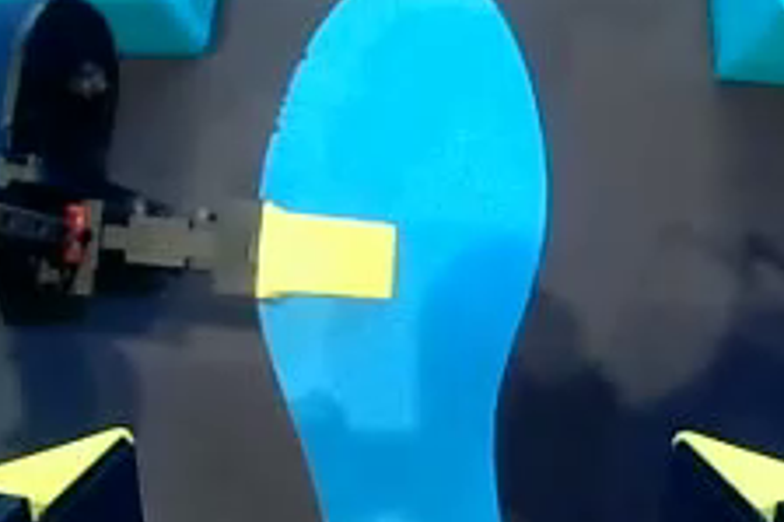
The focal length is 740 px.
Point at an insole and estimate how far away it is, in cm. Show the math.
Position in the image: (407, 120)
Edges: (263, 316), (519, 323)
Apparent span = √((519 − 263)² + (323 − 316)²) = 256 px
Actual span ≈ 7.7 cm
Depth = focal length × actual span ÷ apparent span = 740 × 7.7 ÷ 256 = 22.3 cm
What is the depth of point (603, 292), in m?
0.52
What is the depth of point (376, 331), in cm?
21.7
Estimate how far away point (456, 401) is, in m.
0.22
